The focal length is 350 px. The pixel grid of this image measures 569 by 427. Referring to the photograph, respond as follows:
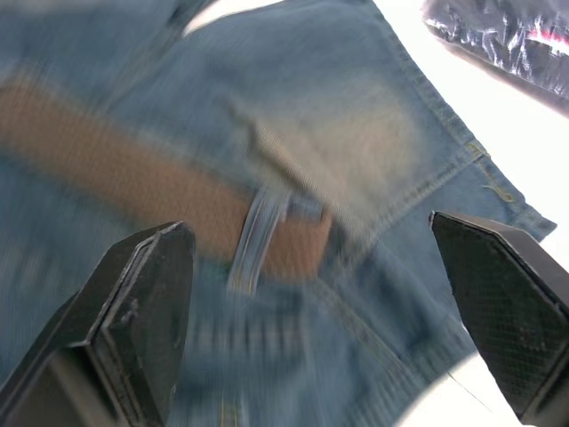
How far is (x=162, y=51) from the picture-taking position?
23.5 centimetres

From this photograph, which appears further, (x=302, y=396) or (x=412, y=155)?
(x=412, y=155)

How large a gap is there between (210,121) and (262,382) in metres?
0.16

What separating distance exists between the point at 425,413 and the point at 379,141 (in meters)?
0.18

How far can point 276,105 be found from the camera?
244 mm

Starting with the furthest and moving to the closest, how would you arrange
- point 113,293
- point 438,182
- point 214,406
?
1. point 438,182
2. point 214,406
3. point 113,293

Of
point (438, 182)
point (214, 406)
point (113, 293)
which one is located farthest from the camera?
point (438, 182)

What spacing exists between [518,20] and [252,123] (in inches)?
10.72

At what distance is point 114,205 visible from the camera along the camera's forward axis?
0.583 feet

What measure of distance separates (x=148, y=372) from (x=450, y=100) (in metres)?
0.33

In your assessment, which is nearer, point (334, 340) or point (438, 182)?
point (334, 340)

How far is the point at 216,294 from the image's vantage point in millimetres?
176

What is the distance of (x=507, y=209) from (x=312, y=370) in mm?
204

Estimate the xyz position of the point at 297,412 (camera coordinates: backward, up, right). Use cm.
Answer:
(-16.7, -10.4, 0.8)

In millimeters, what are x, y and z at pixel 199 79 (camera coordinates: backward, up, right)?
(-233, 86, -56)

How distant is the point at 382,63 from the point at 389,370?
240 millimetres

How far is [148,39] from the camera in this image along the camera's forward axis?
0.23 metres

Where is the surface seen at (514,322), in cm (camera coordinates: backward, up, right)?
(-6.7, -2.4, 4.8)

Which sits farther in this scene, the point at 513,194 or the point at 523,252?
the point at 513,194

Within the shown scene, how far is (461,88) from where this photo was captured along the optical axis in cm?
31.6

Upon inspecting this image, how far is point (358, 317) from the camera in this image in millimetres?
197

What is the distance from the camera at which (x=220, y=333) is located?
172mm

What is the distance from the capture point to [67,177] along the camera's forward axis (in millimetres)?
178
